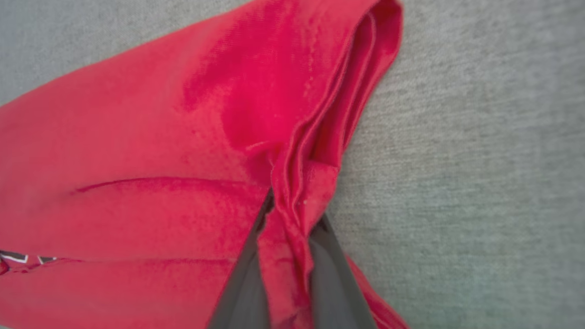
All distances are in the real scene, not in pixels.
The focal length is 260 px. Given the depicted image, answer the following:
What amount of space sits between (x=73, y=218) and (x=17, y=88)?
0.097m

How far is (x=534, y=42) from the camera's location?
0.218 feet

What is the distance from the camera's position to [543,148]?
0.067 meters

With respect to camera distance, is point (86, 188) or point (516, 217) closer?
point (516, 217)

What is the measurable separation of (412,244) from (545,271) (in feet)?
0.112

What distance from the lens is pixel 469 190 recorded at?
0.248 ft

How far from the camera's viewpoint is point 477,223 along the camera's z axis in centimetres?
7.5

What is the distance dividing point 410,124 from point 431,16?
32 millimetres

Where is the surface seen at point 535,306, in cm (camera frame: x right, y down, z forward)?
(6.8, 4.0, 7.1)

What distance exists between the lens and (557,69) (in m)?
0.064

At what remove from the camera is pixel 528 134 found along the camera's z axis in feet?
0.222

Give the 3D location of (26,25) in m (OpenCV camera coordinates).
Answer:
(-0.158, -0.083, 0.139)

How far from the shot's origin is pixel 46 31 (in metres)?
0.133

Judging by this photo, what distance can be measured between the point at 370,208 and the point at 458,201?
0.025 meters

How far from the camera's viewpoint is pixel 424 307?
8.1 cm

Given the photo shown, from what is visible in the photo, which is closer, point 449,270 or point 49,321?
point 449,270

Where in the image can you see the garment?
[155, 163]
